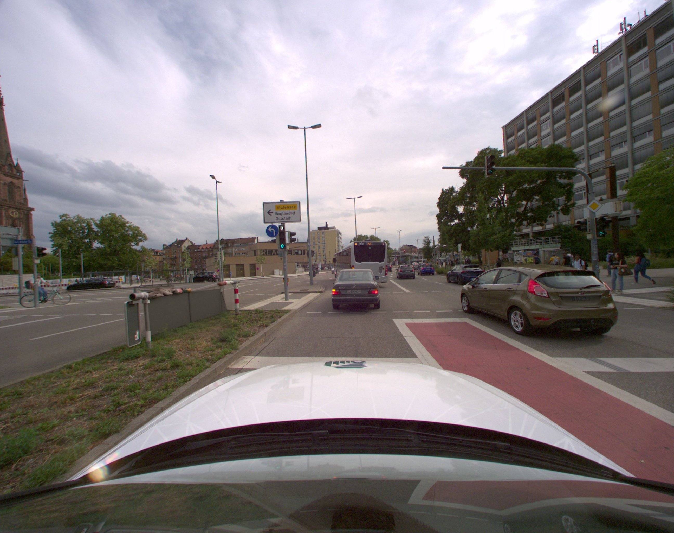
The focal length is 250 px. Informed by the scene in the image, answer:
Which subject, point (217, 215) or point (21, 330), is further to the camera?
point (217, 215)

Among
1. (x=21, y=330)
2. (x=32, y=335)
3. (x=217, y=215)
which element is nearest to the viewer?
(x=32, y=335)

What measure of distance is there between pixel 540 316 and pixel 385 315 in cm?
385

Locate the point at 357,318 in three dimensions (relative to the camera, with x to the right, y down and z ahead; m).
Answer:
(0.48, 1.57, 7.51)

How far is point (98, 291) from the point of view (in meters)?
28.7

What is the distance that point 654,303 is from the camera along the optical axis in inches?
315

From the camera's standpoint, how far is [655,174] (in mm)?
11192

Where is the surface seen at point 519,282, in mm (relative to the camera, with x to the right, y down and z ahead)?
(4062, 398, 5758)

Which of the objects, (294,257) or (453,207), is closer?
(453,207)

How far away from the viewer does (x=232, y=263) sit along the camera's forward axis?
53.8m

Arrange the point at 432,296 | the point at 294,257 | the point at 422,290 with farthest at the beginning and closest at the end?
the point at 294,257 → the point at 422,290 → the point at 432,296

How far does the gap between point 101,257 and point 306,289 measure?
89001 millimetres

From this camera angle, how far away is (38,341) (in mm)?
5756

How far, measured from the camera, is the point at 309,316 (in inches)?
309

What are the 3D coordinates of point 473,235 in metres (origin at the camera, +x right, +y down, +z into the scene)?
(10.67, -2.36, 20.35)

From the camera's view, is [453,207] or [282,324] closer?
[282,324]

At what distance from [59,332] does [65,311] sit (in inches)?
239

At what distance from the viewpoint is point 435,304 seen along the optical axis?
9.63 m

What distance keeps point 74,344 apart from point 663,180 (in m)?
21.3

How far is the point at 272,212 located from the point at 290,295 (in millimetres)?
4658

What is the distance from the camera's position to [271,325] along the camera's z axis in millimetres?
6310

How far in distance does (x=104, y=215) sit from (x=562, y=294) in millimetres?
103086

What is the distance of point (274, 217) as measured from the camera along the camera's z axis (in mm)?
11544
